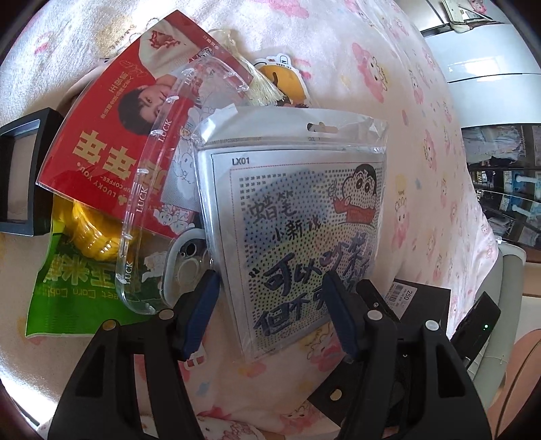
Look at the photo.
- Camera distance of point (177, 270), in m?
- About 0.108 m.
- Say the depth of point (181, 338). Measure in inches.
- I'd say 2.6 in.
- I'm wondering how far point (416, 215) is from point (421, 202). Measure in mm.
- The distance is about 35 mm.
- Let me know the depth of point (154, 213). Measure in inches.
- The depth is 3.6 in.
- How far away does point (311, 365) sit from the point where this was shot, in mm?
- Point (311, 365) sits about 203 mm away.
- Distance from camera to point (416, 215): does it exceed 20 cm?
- Yes.
